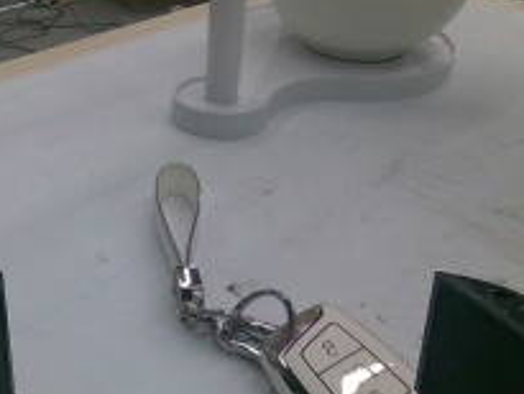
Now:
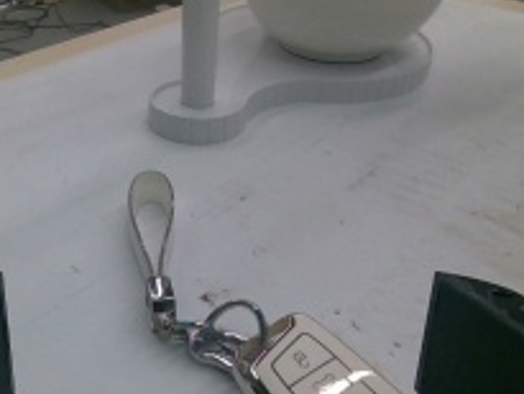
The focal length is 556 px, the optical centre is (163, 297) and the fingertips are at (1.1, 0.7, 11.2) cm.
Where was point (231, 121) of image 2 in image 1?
[255, 117]
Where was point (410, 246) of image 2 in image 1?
[434, 242]
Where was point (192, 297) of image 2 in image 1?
[218, 287]
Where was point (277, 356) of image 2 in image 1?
[305, 345]
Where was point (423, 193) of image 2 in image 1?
[446, 190]
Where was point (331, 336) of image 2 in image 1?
[358, 326]
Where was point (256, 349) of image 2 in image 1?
[284, 338]
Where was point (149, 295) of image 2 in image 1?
[177, 284]
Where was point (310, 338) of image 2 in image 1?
[338, 328]
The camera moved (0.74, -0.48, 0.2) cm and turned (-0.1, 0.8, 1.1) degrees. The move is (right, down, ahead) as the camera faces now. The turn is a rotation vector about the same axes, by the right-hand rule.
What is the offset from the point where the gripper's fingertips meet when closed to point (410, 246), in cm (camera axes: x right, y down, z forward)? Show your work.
Same point in image 1: (434, 242)
Lens distortion: small, but there's too little parallax to triangulate reliably
Depth by eye ≈ 24.9 cm
Right of the camera = (x - centre x) * depth / focal length = (410 - 163) * 24.9 / 556 = 11.1 cm
Down from the camera = (y - centre y) * depth / focal length = (246 - 297) * 24.9 / 556 = -2.3 cm
From the fingertips = (right, down, depth) - fingertips = (11.1, -2.3, 24.9) - (1.1, 0.7, 11.2) = (10.0, -3.0, 13.7) cm
Would the fingertips close on that exact spot? no
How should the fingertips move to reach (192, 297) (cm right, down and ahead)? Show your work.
Same point in image 1: (218, 287)
Lens distortion: small
Corrected for the turn = (218, 287) rotated by (0.1, -0.8, -1.1) degrees = (210, 285)
Disparity in x = 210 - 192 = 18 px
Pixels from centre = 210 - 163 = 47 px
Depth = (focal length * move right - pixels from centre * move ahead) / disparity = (556 * 0.74 - 47 * 0.2) / 18 = (411.44 - 9.4) / 18 = 402.04 / 18 = 22.3 cm
Right of the camera = (x - centre x) * depth / focal length = (192 - 163) * 22.3 / 556 = 1.2 cm
Down from the camera = (y - centre y) * depth / focal length = (297 - 297) * 22.3 / 556 = 0.0 cm
From the fingertips = (right, down, depth) - fingertips = (1.2, 0.0, 22.3) - (1.1, 0.7, 11.2) = (0.1, -0.7, 11.1) cm
Would the fingertips close on that exact spot? no
